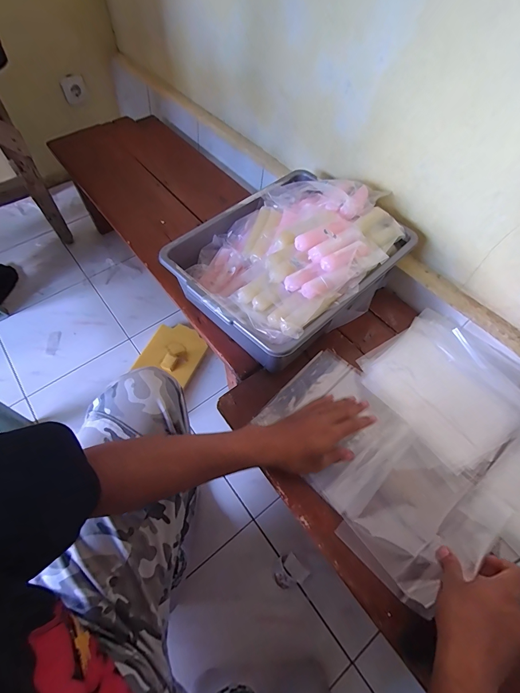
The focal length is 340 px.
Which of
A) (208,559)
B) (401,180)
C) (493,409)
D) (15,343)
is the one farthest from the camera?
(15,343)

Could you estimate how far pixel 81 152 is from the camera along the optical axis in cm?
102.0

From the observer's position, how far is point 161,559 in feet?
1.566

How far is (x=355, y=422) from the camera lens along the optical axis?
48.7 centimetres

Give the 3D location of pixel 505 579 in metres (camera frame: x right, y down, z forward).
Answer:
(0.273, 0.259, 0.373)

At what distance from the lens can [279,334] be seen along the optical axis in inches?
19.23

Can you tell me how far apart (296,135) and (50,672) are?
96.9cm

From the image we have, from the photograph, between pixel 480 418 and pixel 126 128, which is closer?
pixel 480 418

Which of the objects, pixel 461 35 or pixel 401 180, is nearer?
pixel 461 35

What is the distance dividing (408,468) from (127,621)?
43.9cm

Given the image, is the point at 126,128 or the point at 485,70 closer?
the point at 485,70

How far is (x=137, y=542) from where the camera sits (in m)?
0.450

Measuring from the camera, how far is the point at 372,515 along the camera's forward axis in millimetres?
482

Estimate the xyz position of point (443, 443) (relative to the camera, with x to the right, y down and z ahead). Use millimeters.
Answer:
(293, 155, 535)

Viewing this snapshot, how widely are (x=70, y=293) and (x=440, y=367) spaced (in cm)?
107.9

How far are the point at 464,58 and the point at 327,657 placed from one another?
1.007 m

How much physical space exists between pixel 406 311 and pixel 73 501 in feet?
2.071

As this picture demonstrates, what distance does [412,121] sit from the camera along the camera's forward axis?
567 mm

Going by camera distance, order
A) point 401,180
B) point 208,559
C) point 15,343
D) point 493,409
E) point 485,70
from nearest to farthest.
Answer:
point 485,70 → point 493,409 → point 401,180 → point 208,559 → point 15,343

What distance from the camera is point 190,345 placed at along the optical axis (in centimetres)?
94.5

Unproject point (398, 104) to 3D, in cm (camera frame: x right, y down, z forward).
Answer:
(23.7, -41.3, 57.2)

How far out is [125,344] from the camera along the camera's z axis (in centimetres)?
98.9

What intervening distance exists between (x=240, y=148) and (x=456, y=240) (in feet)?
2.121
